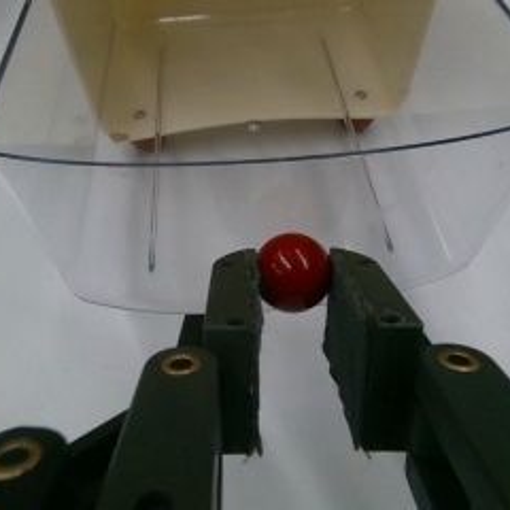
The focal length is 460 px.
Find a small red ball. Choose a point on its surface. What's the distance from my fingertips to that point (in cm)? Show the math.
Where the fingertips would meet: at (288, 281), depth ≈ 11.2 cm
Small red ball: at (292, 260), depth ≈ 9.7 cm
Ahead = object depth − fingertip depth = 9.7 − 11.2 = -1.5 cm
Right of the fingertips ≈ 0.0 cm
Down from the fingertips ≈ -0.5 cm
Straight-line distance = √(ahead² + right² + down²) = √((-1.5)² + 0.0² + (-0.5)²) = 1.6 cm
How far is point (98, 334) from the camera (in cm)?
15.7
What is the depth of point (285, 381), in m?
0.15
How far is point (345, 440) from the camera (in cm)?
13.7
